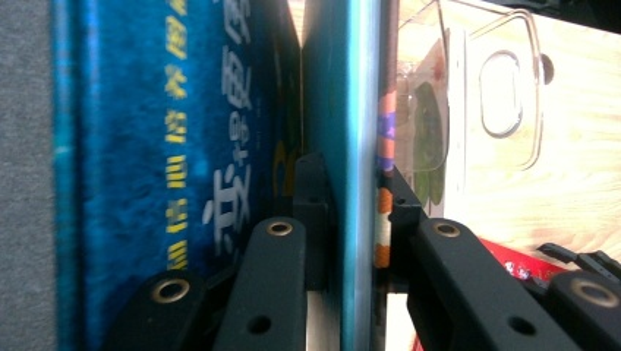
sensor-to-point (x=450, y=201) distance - 25.5 centimetres
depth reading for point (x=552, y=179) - 48.6 centimetres
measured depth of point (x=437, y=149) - 27.0 centimetres
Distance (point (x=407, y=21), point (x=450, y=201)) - 17.5 centimetres
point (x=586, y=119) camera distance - 52.0 centimetres
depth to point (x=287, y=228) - 7.7 centimetres
